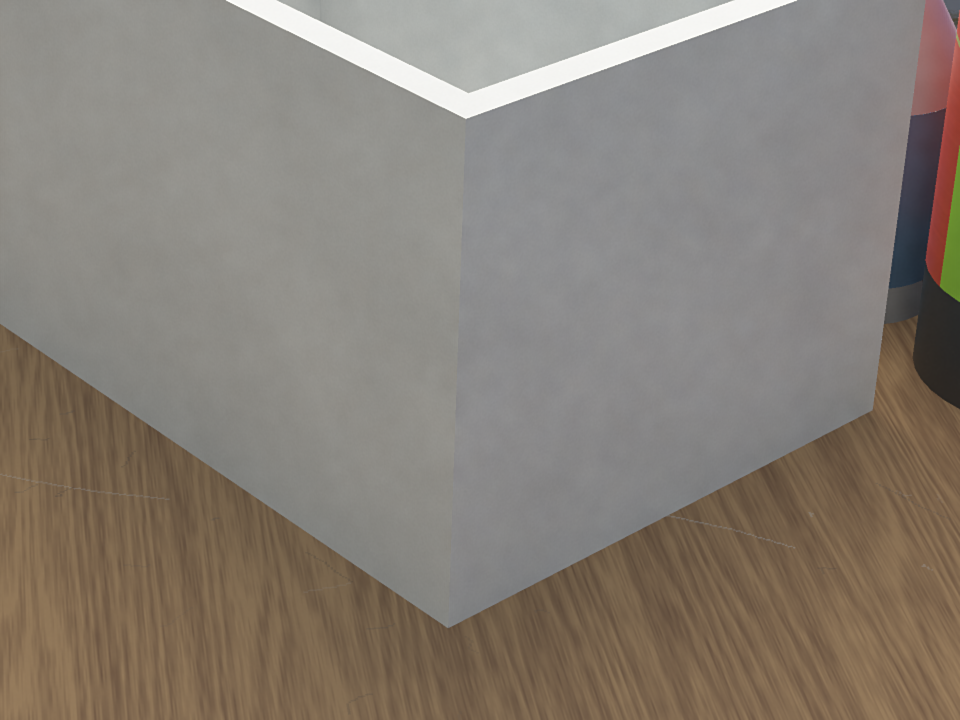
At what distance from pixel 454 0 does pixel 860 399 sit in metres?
0.22

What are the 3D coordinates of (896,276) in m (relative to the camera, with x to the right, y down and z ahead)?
(0.153, -0.031, 0.951)

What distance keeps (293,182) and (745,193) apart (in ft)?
0.46

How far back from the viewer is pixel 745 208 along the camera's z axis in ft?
2.65

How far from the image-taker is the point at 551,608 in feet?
2.62

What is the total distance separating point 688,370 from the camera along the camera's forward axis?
2.693 feet

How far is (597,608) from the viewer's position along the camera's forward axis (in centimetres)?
79.9

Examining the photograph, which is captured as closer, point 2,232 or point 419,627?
point 419,627

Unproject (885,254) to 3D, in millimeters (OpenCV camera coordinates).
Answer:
(136, -36, 873)

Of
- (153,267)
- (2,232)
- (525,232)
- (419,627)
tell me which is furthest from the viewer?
(2,232)

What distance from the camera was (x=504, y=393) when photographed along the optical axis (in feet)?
2.50

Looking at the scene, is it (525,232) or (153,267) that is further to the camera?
(153,267)

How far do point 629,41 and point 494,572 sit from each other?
6.58 inches

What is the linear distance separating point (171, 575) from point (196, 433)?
69 millimetres

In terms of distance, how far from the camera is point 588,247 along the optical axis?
76.1cm

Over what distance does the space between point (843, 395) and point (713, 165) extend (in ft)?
0.45

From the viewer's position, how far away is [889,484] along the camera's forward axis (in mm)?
866

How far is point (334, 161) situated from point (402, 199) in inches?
1.18

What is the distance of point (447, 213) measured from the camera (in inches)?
28.40

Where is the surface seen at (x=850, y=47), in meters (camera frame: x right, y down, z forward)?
(0.116, -0.098, 0.812)

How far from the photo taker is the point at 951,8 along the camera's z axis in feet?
10.70

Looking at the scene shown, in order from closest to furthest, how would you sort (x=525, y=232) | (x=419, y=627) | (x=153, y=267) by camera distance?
(x=525, y=232) < (x=419, y=627) < (x=153, y=267)

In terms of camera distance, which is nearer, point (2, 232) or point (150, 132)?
point (150, 132)
